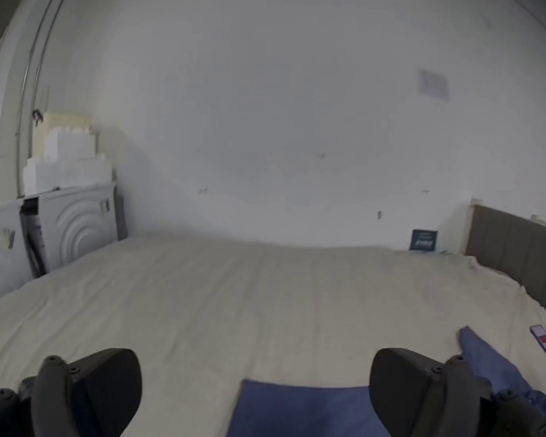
Query: In this picture, how far from the camera is pixel (290, 214), in centimeters? Roughly is fine. Format: JSON
Result: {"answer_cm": 120}
Query: Pixel (231, 357) is how far from the camera, in centimeters? Roughly is fine. Format: JSON
Result: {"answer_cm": 38}
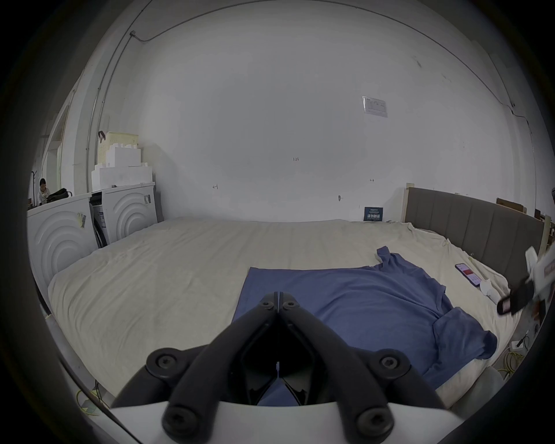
Query: In this picture, how far from the camera is pixel (170, 211), in centimeters? Roughly is fine. Format: JSON
Result: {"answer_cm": 134}
Query: Pixel (229, 247) is how far from the camera, in centimeters? Roughly is fine. Format: JSON
Result: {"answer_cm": 72}
